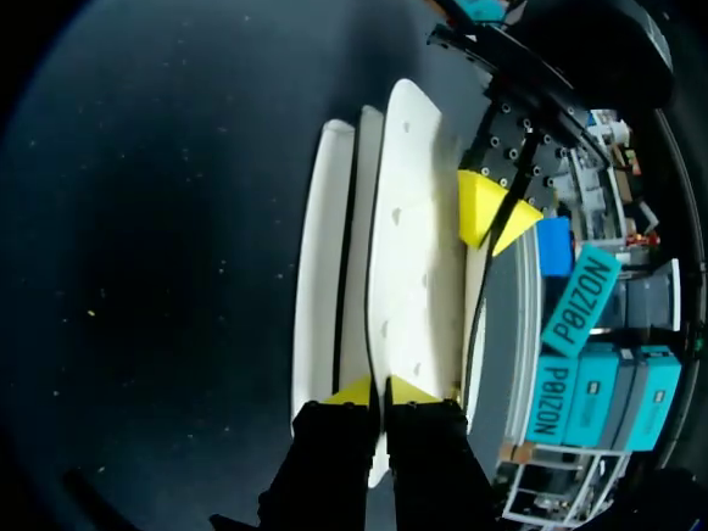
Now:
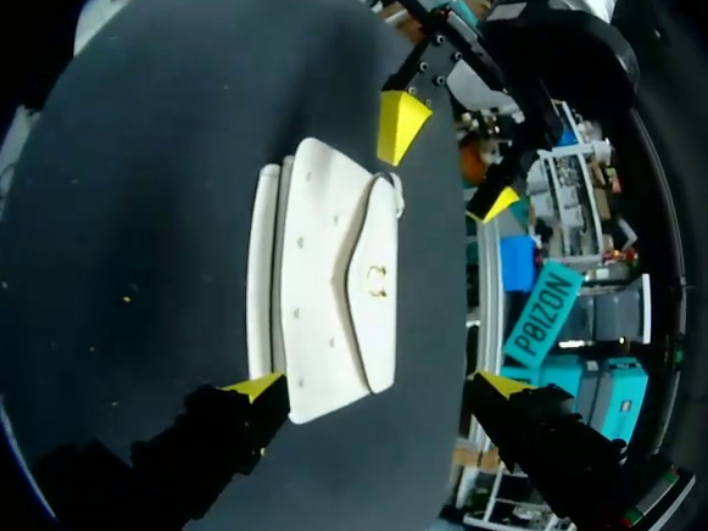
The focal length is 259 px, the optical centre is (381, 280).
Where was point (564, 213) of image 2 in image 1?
[586, 196]
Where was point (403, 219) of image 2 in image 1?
hidden
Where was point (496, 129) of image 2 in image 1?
hidden
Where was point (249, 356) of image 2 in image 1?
[291, 386]
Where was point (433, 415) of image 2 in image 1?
[487, 417]
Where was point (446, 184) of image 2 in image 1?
hidden
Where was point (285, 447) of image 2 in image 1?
hidden
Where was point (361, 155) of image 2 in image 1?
hidden
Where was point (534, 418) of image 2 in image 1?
on the gripper
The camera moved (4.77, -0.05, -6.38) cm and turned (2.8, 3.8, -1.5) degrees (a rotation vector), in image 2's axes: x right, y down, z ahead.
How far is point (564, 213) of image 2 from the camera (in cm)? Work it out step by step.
In image 1: (586, 196)
Lens distortion: too large to triangulate
Estimated depth ≈ 204.3 cm
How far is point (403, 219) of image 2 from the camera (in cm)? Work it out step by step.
In image 1: hidden, so can't triangulate
Estimated depth ≈ 35.2 cm
